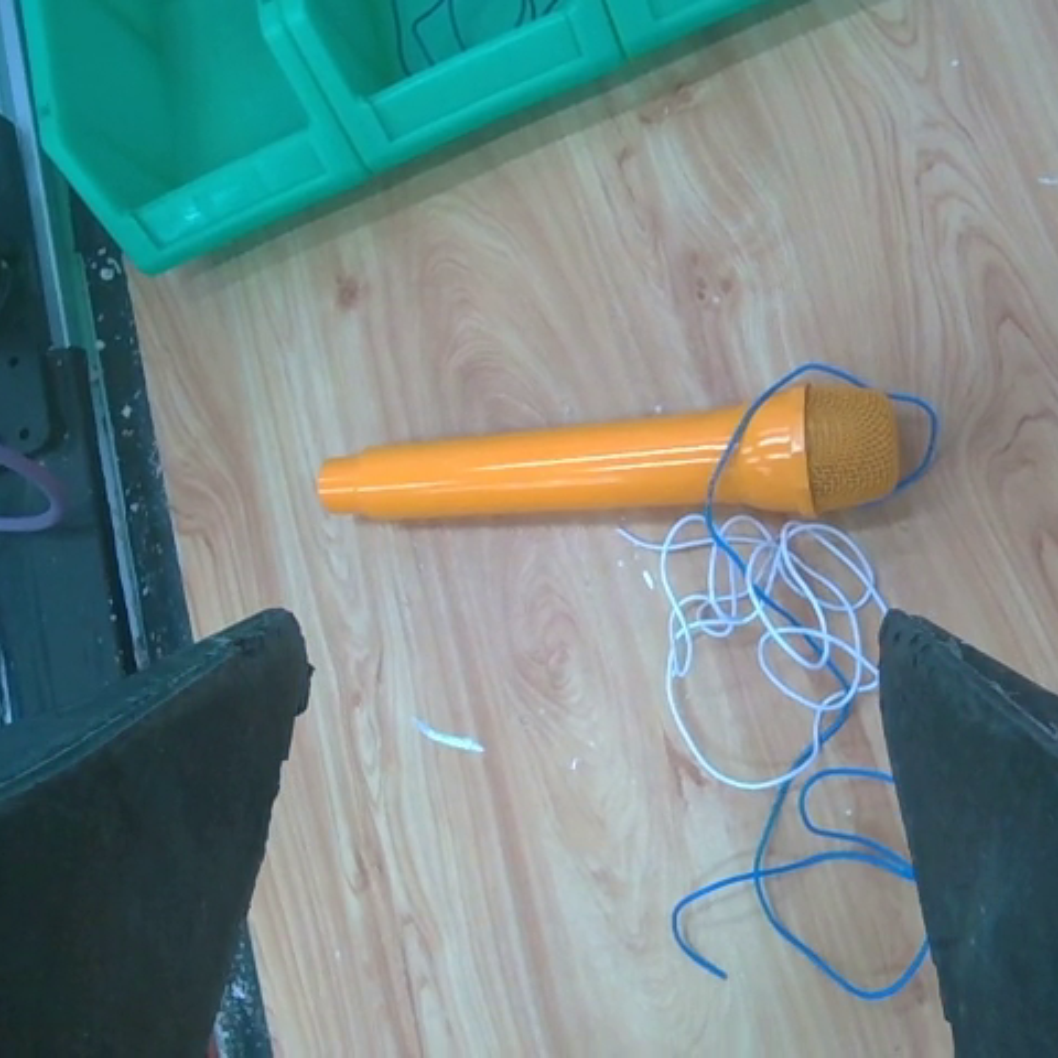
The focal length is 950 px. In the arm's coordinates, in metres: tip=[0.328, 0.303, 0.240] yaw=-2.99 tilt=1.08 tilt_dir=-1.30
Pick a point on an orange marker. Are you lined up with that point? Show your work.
Orange marker: at (576, 468)
Spot straight below the gripper: (735, 680)
Error right in the picture ≈ -0.055 m
Error up in the picture ≈ 0.079 m
Picture right, in the arm's axes = (cos(yaw), sin(yaw)) = (cos(-2.99), sin(-2.99)) = (-0.989, -0.151)
Picture up, in the arm's axes = (-sin(yaw), cos(yaw)) = (0.151, -0.989)
Move = error right * picture right + error up * picture up = -0.055 * (-0.989, -0.151) + 0.079 * (0.151, -0.989) = (0.066, -0.070) m
New position = tip + move = (0.328, 0.303) + (0.066, -0.070) = (0.394, 0.233) m
Distance to move = sqrt(0.066^2 + (-0.070)^2) = 0.096 m
Lined up (within 0.02 m)? 0.096 >= 0.02, so no
